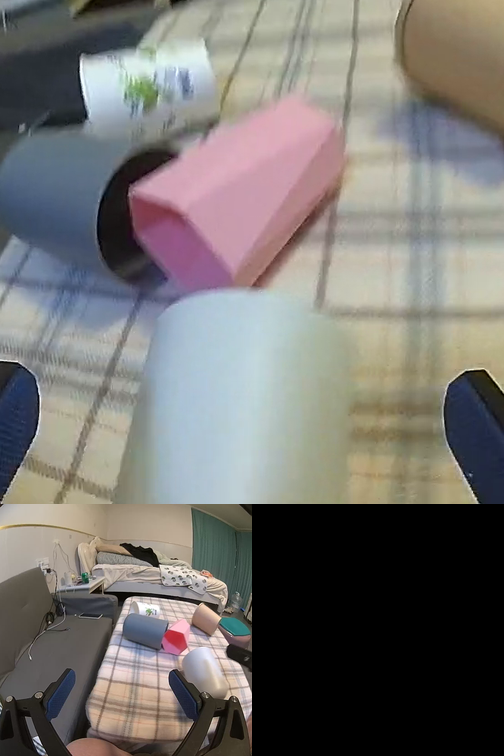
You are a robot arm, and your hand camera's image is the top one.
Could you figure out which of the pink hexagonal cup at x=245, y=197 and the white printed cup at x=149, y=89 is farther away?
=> white printed cup
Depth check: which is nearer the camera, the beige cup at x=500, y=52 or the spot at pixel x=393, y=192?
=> beige cup at x=500, y=52
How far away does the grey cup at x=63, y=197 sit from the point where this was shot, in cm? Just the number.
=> 25.2
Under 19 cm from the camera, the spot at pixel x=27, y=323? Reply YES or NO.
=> NO
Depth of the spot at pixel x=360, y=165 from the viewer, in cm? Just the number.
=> 30.1
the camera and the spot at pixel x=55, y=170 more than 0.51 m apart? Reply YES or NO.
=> NO
